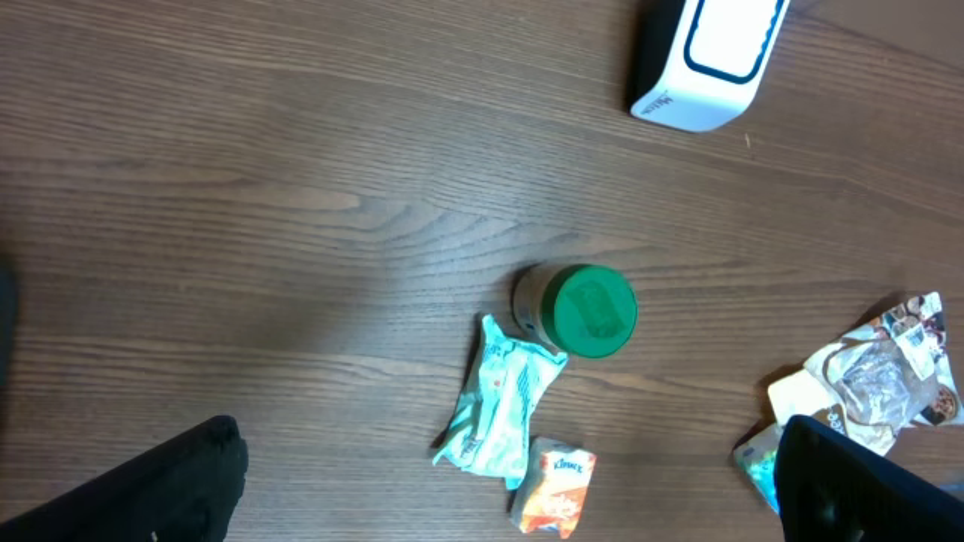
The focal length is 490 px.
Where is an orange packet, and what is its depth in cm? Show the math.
Pixel: (550, 497)
Opposite edges: (525, 481), (584, 500)
Size in pixels = sqrt((584 - 525)^2 + (500 - 481)^2) = 62 px
Actual size ≈ 5.2 cm
Distance = focal length * actual size / size in pixels = 490 * 5.2 / 62 = 41.1 cm
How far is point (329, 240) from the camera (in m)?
0.370
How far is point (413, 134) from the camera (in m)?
0.385
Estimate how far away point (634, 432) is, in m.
0.449
